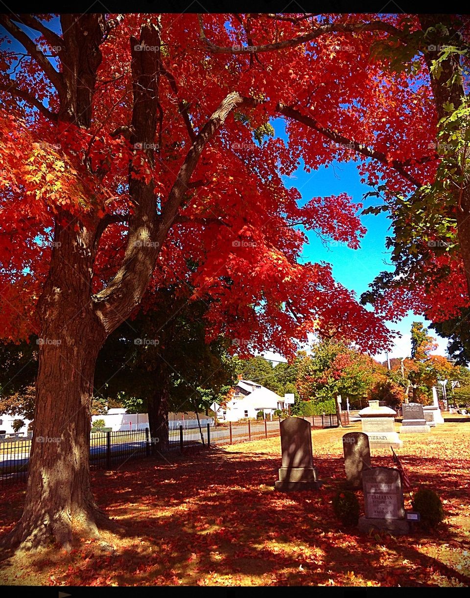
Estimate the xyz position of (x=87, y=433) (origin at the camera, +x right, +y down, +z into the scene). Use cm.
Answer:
(-243, 222, 695)

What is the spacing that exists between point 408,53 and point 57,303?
6227 mm

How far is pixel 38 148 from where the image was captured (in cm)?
591

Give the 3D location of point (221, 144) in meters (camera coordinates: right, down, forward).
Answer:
(-0.43, -4.73, 12.88)

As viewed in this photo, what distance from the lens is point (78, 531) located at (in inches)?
248

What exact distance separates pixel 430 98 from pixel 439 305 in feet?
16.4

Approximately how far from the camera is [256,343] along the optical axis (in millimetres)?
13031

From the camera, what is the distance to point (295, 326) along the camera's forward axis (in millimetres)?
10906

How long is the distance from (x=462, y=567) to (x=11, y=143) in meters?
7.92

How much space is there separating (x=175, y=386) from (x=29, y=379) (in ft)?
21.2

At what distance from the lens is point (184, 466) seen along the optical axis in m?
16.1

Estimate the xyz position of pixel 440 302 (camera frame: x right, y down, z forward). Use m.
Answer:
(4.97, 0.09, 10.21)

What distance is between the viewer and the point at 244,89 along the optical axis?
35.9 feet

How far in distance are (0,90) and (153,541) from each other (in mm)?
8705

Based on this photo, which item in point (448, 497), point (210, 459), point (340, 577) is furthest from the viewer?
point (210, 459)

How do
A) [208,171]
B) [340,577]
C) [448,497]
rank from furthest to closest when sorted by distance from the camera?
[208,171], [448,497], [340,577]

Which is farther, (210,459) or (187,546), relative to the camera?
(210,459)

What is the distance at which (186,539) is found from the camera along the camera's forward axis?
671 centimetres

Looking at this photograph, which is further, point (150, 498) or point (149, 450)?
point (149, 450)

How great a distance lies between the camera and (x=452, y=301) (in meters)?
10.0

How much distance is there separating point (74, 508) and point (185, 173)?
6133 mm

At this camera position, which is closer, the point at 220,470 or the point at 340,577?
the point at 340,577

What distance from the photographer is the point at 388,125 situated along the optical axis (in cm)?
1088
